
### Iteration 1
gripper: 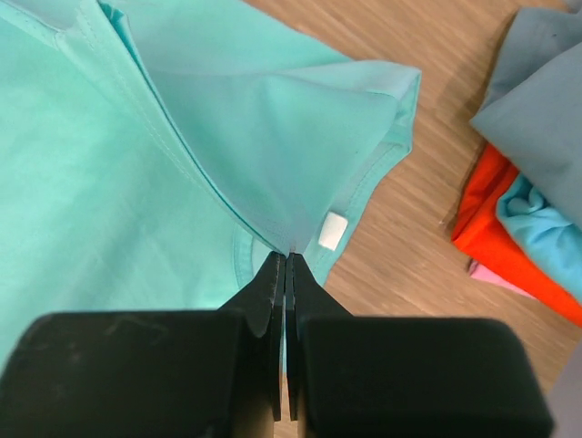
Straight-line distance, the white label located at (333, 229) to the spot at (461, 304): 138mm.

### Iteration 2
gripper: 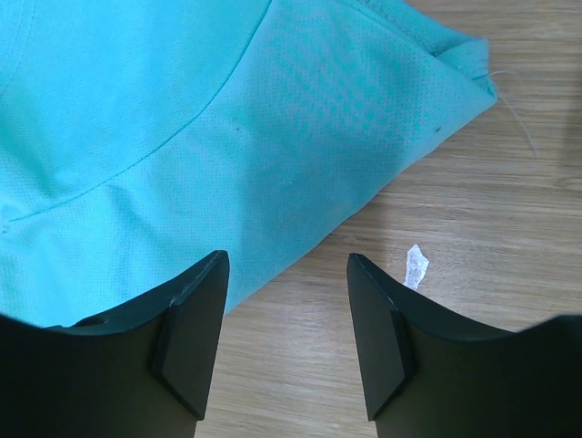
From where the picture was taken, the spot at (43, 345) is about 44mm away.
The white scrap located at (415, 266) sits 172mm from the camera.
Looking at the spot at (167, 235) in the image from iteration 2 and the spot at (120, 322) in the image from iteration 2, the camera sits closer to the spot at (120, 322) in the image from iteration 2.

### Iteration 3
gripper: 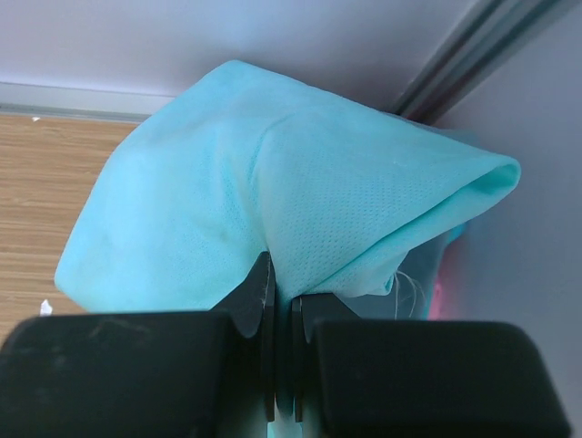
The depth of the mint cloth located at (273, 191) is 135mm.
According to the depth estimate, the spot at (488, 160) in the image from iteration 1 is 280mm from the camera.
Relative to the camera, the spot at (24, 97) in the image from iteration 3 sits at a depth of 359mm.
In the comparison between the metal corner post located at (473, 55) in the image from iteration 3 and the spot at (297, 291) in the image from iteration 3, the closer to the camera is the spot at (297, 291) in the image from iteration 3.
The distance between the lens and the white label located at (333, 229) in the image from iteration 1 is 260mm.
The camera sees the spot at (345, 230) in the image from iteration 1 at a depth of 268mm.
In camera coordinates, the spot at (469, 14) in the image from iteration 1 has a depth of 283mm.
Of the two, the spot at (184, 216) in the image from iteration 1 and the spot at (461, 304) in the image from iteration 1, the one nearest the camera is the spot at (184, 216) in the image from iteration 1.
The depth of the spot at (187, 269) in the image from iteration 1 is 255mm.
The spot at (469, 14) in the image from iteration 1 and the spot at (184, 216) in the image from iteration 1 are 274mm apart.
